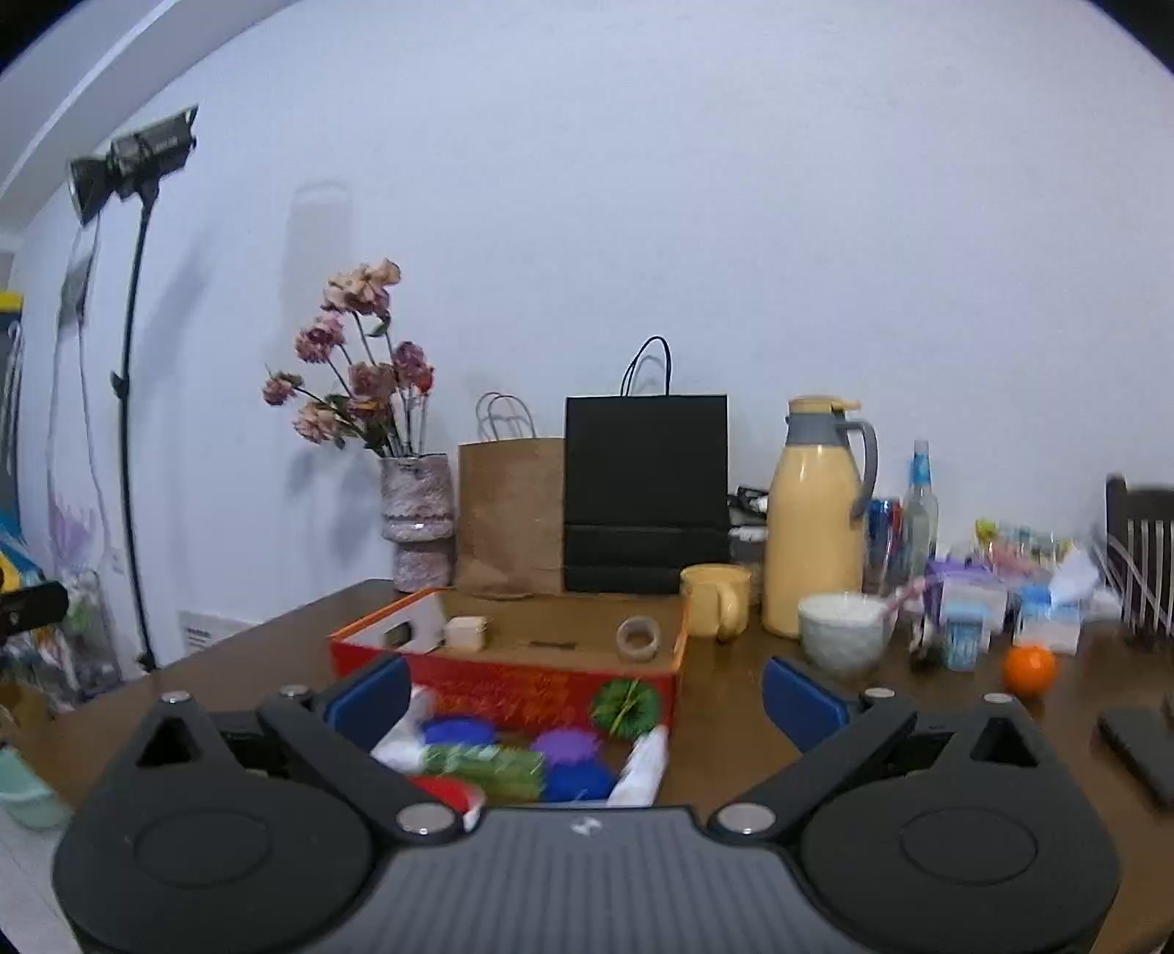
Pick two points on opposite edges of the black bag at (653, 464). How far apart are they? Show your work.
Real size ≈ 24.8 cm
Edges: (564, 464), (727, 465)
Size in the image = √((727 - 564)² + (465 - 464)²) = 163 px
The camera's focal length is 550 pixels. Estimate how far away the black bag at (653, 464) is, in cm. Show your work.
Distance = focal length · real size / size in the image = 550 · 24.8 / 163 = 83.7 cm
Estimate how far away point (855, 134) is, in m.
0.737
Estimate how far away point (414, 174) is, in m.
0.928
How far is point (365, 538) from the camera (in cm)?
106.1
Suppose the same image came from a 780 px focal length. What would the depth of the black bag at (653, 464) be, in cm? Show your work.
Distance = focal length · real size / size in the image = 780 · 24.8 / 163 = 118.7 cm
